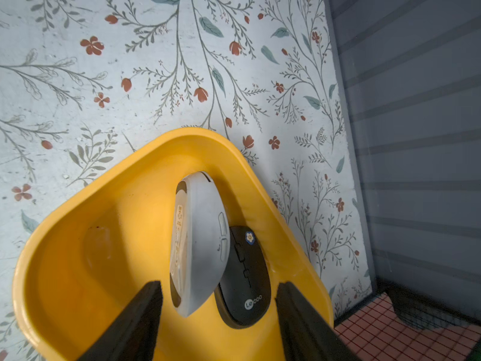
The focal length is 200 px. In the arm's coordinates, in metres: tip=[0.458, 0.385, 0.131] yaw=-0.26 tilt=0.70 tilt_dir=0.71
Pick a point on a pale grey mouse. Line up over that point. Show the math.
Pale grey mouse: pixel (201, 243)
Spot straight below the gripper: (192, 262)
Error right in the picture ≈ 0.005 m
Error up in the picture ≈ 0.011 m
Picture right, in the arm's axes = (cos(yaw), sin(yaw)) = (cos(-0.26), sin(-0.26)) = (0.966, -0.257)
Picture up, in the arm's axes = (-sin(yaw), cos(yaw)) = (0.257, 0.966)
Move = error right × picture right + error up × picture up = 0.005 × (0.966, -0.257) + 0.011 × (0.257, 0.966) = (0.008, 0.009) m
New position = tip + move = (0.458, 0.385) + (0.008, 0.009) = (0.466, 0.394) m
Distance to move = √(0.008² + 0.009²) = 0.012 m
Lined up before the move (within 0.02 m)? 0.012 < 0.02, so yes
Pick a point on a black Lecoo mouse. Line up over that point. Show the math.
Black Lecoo mouse: pixel (244, 274)
Spot straight below the gripper: (192, 262)
Error right in the picture ≈ 0.063 m
Error up in the picture ≈ -0.027 m
Picture right, in the arm's axes = (cos(yaw), sin(yaw)) = (cos(-0.26), sin(-0.26)) = (0.966, -0.257)
Picture up, in the arm's axes = (-sin(yaw), cos(yaw)) = (0.257, 0.966)
Move = error right × picture right + error up × picture up = 0.063 × (0.966, -0.257) + (-0.027) × (0.257, 0.966) = (0.054, -0.042) m
New position = tip + move = (0.458, 0.385) + (0.054, -0.042) = (0.512, 0.343) m
Distance to move = √(0.054² + (-0.042)²) = 0.068 m
Lined up before the move (within 0.02 m)? 0.068 ≥ 0.02, so no
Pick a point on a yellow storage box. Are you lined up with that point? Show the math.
Yellow storage box: pixel (129, 162)
Spot straight below the gripper: (192, 262)
Error right in the picture ≈ -0.042 m
Error up in the picture ≈ 0.061 m
Picture right, in the arm's axes = (cos(yaw), sin(yaw)) = (cos(-0.26), sin(-0.26)) = (0.966, -0.257)
Picture up, in the arm's axes = (-sin(yaw), cos(yaw)) = (0.257, 0.966)
Move = error right × picture right + error up × picture up = -0.042 × (0.966, -0.257) + 0.061 × (0.257, 0.966) = (-0.025, 0.070) m
New position = tip + move = (0.458, 0.385) + (-0.025, 0.070) = (0.433, 0.455) m
Distance to move = √((-0.025)² + 0.070²) = 0.074 m
Lined up (within 0.02 m)? 0.074 ≥ 0.02, so no
